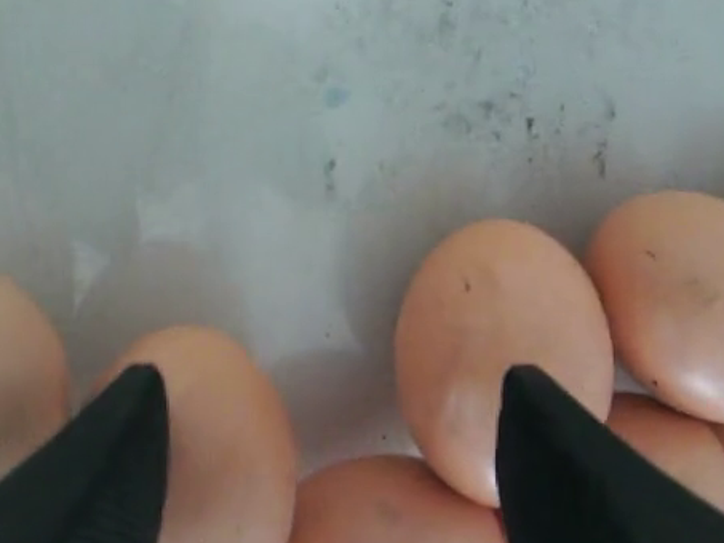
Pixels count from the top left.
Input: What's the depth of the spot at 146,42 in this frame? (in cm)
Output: Approximately 14.2 cm
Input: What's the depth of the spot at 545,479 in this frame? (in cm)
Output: Approximately 9.5 cm
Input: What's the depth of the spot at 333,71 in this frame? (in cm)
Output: Approximately 15.5 cm
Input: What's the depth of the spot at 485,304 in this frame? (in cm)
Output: Approximately 15.1 cm
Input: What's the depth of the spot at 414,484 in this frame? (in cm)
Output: Approximately 16.6 cm
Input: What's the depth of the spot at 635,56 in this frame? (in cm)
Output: Approximately 17.6 cm
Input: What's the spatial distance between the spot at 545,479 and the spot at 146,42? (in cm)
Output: Approximately 10.2 cm
